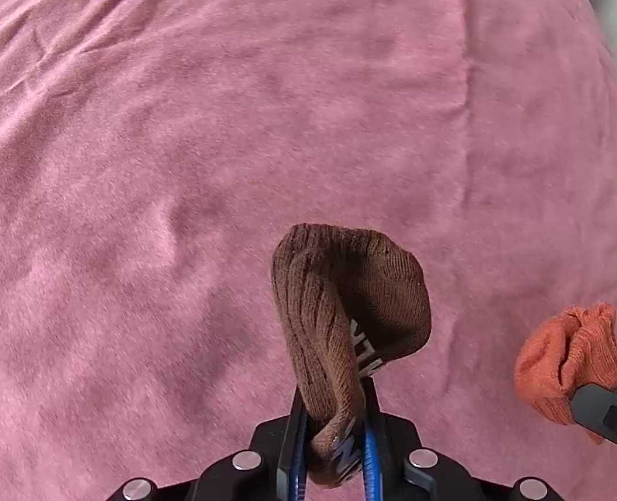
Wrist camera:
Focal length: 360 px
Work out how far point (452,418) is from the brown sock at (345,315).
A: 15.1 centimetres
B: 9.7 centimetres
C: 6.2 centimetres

A: 15.1 centimetres

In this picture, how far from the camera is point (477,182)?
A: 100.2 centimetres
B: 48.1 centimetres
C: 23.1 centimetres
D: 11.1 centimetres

C: 23.1 centimetres

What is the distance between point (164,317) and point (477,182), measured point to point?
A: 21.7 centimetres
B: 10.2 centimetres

A: 21.7 centimetres

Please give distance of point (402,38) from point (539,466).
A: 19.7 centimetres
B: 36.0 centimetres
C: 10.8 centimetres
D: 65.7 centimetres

B: 36.0 centimetres

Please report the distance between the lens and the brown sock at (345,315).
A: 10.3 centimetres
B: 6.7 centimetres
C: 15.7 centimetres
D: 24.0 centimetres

A: 10.3 centimetres

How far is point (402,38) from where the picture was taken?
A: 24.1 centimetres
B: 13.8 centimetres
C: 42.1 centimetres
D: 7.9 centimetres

A: 24.1 centimetres

